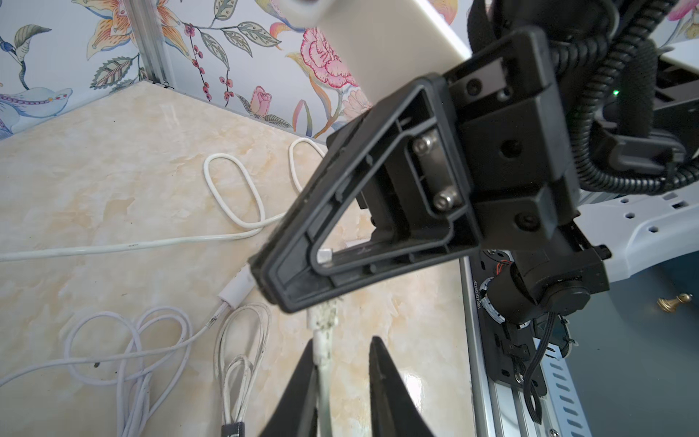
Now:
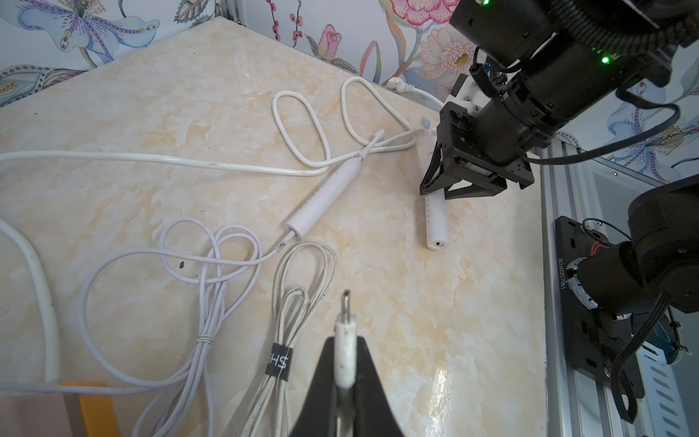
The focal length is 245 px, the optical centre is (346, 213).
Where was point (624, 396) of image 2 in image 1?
[532, 398]
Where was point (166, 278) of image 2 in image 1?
[75, 385]
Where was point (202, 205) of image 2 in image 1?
[124, 288]
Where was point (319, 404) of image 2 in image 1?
on the gripper
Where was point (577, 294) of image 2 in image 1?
[489, 311]
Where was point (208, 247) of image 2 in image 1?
[129, 337]
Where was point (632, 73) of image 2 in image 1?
moved
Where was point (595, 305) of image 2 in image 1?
[503, 319]
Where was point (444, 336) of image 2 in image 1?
hidden
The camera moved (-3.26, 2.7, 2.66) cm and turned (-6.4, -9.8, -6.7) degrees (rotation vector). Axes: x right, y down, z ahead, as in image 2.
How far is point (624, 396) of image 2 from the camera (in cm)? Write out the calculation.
In image 1: (532, 398)
Lens distortion: small, but non-square pixels can throw off triangulation
Estimated depth ≈ 23.8 cm
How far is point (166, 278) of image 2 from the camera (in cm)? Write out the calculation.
In image 1: (75, 385)
Lens distortion: small, but non-square pixels can throw off triangulation
Estimated depth ≈ 23.7 cm
